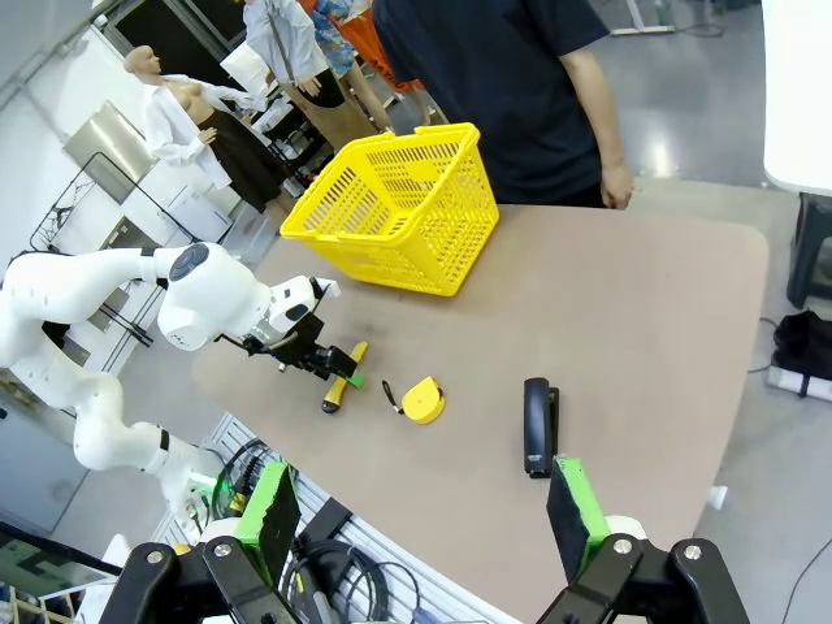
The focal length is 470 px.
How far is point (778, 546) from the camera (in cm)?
93.6
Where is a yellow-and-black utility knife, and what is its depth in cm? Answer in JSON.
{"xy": [341, 384], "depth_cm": 79.4}
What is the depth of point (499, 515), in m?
0.533
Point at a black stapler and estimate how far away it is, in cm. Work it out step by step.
Position in the image: (540, 424)
Opposite edges: (541, 377), (541, 477)
Span in pixels = 477 − 377 = 100 px
Physical span ≈ 11.9 cm
Depth = focal length × physical span / span in pixels = 470 × 11.9 / 100 = 55.9 cm
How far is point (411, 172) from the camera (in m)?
0.879
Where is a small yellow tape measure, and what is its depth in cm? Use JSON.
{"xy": [421, 399], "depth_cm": 67.2}
